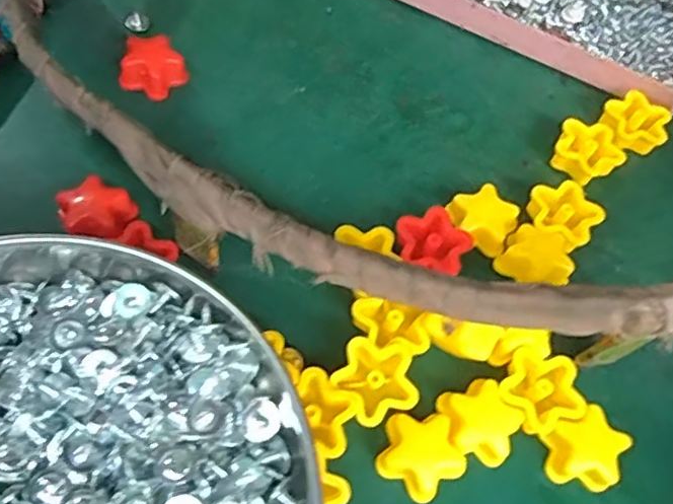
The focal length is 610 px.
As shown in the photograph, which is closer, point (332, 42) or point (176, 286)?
point (176, 286)

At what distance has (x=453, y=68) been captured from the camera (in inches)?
10.84

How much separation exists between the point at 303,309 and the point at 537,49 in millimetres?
164

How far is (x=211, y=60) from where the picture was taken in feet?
0.85

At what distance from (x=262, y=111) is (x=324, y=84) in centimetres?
3.1

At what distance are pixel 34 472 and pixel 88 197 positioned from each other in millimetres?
97

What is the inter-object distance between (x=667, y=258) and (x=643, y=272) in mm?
14

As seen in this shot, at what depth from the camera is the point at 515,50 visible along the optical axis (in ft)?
0.92

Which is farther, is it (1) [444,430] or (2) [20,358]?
(1) [444,430]

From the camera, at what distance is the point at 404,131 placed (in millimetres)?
255

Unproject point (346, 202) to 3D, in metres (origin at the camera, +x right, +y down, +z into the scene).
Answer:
(0.004, -0.019, 0.239)

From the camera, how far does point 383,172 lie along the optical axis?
24.5 centimetres

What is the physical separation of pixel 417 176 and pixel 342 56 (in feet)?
0.22

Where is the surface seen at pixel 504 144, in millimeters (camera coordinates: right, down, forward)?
(70, -45, 258)

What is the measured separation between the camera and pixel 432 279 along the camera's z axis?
16.0 centimetres

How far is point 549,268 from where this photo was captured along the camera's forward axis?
21.9 centimetres

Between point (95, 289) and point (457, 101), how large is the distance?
17.1 centimetres

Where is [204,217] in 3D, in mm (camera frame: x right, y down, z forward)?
(-37, -10, 172)

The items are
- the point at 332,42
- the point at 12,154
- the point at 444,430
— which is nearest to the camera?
the point at 444,430

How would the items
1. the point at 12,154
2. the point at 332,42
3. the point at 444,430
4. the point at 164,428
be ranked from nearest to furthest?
the point at 164,428 < the point at 444,430 < the point at 12,154 < the point at 332,42

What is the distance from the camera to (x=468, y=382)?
0.21 meters

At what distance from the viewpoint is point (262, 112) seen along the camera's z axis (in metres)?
0.25

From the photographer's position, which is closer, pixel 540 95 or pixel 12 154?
pixel 12 154
